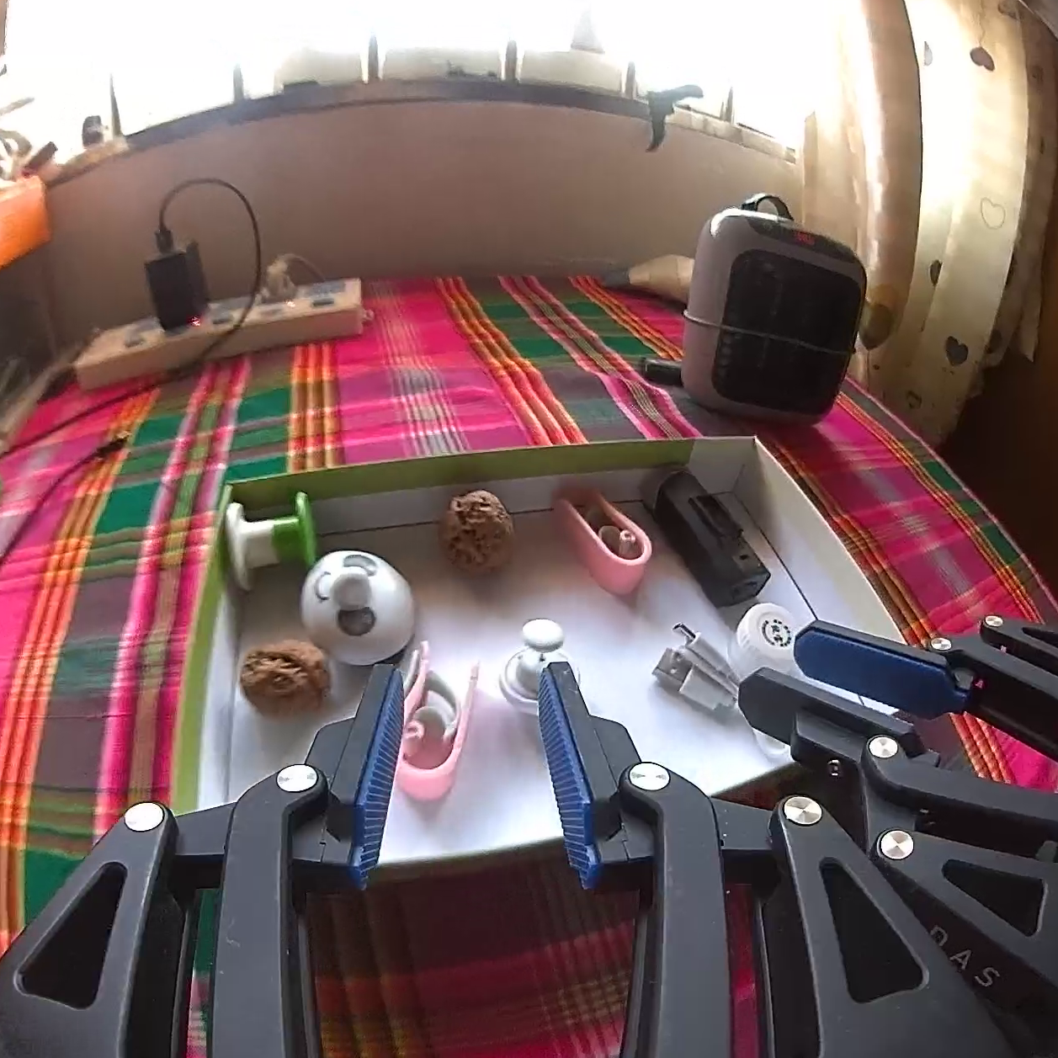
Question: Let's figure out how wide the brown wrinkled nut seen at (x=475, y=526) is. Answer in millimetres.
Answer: About 27 mm.

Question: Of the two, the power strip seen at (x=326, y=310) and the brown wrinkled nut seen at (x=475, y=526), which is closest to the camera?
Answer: That's the brown wrinkled nut.

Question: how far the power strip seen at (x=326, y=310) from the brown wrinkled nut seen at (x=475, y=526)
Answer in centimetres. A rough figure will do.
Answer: About 26 cm.

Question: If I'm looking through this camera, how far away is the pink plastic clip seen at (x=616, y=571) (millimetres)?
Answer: Roughly 190 mm from the viewpoint.

